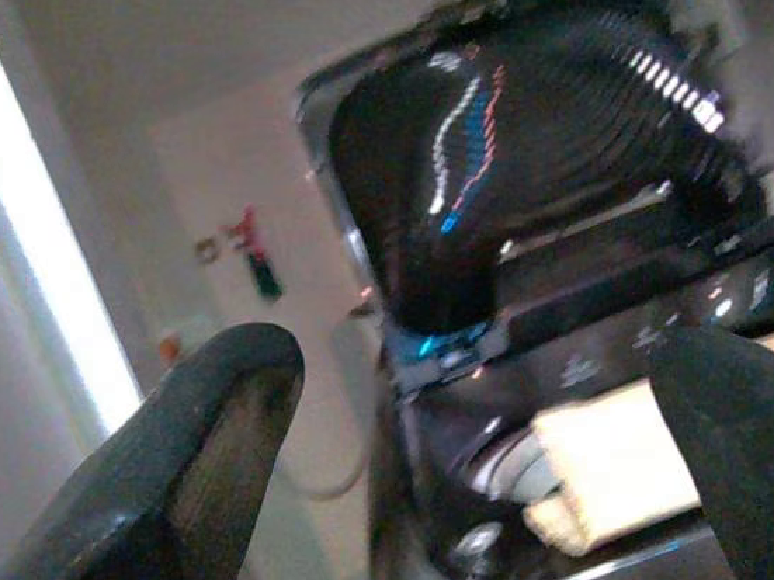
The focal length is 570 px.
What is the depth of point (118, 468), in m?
0.062
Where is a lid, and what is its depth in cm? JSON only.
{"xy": [500, 124], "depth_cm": 67.4}
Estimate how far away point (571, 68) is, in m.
0.686
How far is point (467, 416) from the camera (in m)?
0.629
